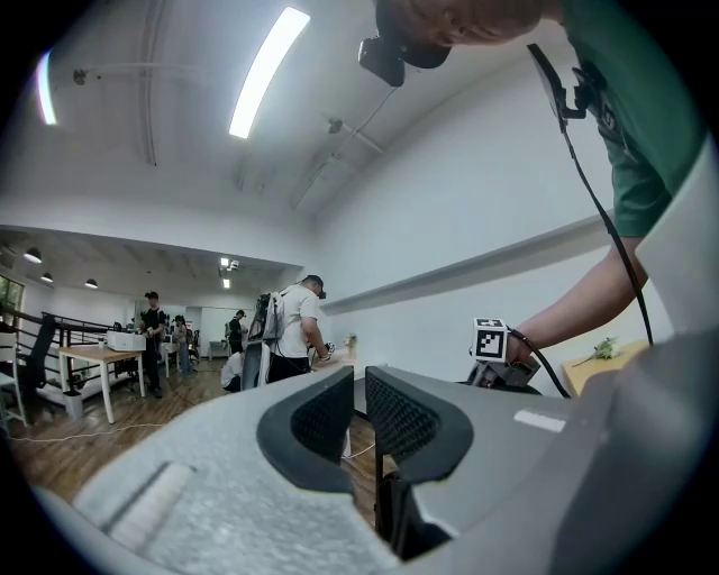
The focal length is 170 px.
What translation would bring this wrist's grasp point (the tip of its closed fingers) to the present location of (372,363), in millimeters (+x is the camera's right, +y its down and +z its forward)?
(136, 780, 1599)

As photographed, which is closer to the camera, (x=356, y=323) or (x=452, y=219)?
(x=452, y=219)

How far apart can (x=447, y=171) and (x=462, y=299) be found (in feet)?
3.594

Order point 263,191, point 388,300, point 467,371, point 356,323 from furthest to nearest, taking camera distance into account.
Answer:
1. point 263,191
2. point 356,323
3. point 388,300
4. point 467,371

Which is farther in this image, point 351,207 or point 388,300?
point 351,207

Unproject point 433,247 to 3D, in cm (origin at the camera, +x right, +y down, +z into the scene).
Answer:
(60.3, -30.7, 129.9)

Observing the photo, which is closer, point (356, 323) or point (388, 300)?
point (388, 300)

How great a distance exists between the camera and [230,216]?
2093mm

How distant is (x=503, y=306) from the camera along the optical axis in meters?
0.933

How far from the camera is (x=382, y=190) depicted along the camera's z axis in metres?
1.792

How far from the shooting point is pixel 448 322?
1.228m

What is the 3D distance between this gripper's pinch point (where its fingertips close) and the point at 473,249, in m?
1.278

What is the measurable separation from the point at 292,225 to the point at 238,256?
106.5cm

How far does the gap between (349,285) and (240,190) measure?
240.3cm

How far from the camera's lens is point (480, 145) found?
0.969 meters

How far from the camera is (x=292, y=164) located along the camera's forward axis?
6.754 ft

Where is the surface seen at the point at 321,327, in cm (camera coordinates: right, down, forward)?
(-57.6, 65.6, 255.8)

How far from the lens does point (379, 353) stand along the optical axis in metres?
1.745

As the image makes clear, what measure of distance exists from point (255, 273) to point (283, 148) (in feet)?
13.229

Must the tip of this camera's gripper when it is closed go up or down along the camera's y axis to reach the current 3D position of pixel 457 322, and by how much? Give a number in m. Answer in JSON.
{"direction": "down", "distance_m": 0.234}

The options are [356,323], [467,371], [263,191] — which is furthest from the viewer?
[263,191]

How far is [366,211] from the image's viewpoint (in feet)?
6.452

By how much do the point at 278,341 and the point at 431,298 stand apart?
129.6 cm

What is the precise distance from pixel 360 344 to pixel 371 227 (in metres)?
1.393

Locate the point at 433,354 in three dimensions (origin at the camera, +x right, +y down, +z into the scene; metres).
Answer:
(0.618, 0.578, 1.293)

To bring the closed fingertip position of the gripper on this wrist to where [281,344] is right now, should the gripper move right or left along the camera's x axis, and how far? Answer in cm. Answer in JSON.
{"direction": "left", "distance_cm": 60.6}

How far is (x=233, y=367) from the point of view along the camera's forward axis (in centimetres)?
209.9
